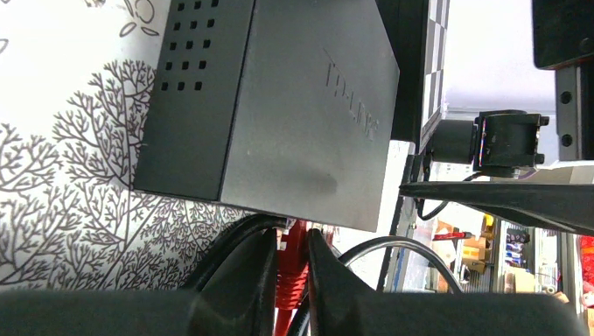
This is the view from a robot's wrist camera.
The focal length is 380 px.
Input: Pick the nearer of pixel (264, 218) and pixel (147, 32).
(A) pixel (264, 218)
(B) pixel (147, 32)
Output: B
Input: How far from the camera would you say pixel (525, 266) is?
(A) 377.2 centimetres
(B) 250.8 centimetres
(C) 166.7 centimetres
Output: A
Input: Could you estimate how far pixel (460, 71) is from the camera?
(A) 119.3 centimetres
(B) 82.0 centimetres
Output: B
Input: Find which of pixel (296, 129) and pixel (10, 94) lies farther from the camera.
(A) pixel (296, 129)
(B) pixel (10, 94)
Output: A
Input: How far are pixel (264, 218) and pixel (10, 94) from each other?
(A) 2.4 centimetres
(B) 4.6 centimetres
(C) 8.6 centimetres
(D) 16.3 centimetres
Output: C
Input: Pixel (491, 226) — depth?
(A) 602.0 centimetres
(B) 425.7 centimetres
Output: B
